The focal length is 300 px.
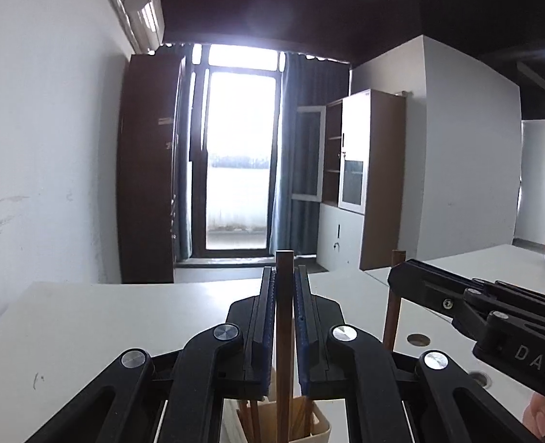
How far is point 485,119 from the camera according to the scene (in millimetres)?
2219

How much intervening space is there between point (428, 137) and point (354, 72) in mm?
1501

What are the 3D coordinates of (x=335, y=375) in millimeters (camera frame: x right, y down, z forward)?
(19, 48, 81)

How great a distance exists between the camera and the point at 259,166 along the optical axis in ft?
11.15

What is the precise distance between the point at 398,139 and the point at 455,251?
118.3cm

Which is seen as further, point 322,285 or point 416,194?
point 416,194

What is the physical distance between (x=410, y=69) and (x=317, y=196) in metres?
1.64

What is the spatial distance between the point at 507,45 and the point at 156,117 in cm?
338.4

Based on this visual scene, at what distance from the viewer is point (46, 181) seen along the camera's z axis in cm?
92.9

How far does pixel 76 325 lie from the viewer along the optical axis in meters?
0.55

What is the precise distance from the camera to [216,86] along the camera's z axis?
310.7cm

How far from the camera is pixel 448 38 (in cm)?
200.8

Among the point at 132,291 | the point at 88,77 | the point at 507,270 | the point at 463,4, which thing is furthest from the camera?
the point at 463,4

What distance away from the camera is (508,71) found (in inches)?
86.86

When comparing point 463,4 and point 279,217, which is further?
point 279,217

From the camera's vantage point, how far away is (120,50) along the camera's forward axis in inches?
64.63

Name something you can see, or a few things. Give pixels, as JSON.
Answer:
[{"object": "dark brown chopstick", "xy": [283, 369]}]

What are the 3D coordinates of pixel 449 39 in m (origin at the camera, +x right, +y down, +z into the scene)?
(1.645, -1.681, 2.010)
